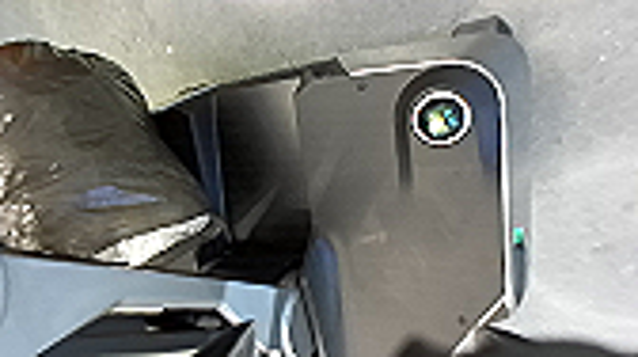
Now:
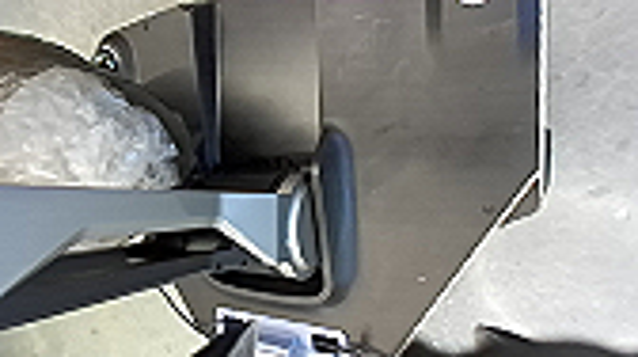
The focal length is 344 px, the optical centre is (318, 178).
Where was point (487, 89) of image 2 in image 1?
[455, 217]
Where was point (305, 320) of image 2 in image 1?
out of view
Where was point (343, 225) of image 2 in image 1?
[335, 321]
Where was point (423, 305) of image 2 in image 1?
out of view
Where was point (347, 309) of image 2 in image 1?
out of view
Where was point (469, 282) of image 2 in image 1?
hidden
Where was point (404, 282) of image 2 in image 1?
out of view
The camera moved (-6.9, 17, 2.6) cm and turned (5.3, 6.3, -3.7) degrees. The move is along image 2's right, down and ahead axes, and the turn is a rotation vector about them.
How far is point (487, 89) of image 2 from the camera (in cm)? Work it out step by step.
Match in image 1: (455, 217)
Lens distortion: small
With the camera's turn undone = (455, 217) rotated by (-5.3, -6.3, 3.7) degrees = (411, 255)
Disparity in y = 255 - 89 = 166 px
Pixels from centre = 255 - 178 = 77 px
Depth = (focal length * move down - pixels from centre * move ahead) / disparity = (344 * 17 - 77 * 2.6) / 166 = (5848 - 200.2) / 166 = 5647.8 / 166 = 34.0 cm
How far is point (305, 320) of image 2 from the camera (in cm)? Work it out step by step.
Match in image 1: out of view, so can't triangulate
Estimated depth ≈ 46.4 cm
